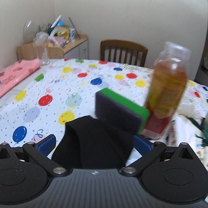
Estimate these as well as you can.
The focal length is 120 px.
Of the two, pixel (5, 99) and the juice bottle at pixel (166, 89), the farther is pixel (5, 99).
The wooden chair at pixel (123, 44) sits 101.6 cm from the camera.
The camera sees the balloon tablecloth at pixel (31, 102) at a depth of 29.5 cm.
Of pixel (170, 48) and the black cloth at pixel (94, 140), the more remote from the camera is the black cloth at pixel (94, 140).
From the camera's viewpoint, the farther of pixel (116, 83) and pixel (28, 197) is pixel (116, 83).
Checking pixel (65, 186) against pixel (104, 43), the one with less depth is pixel (65, 186).
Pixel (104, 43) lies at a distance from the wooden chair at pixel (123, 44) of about 18.6 cm.
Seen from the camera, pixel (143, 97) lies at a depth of 34.7 cm.
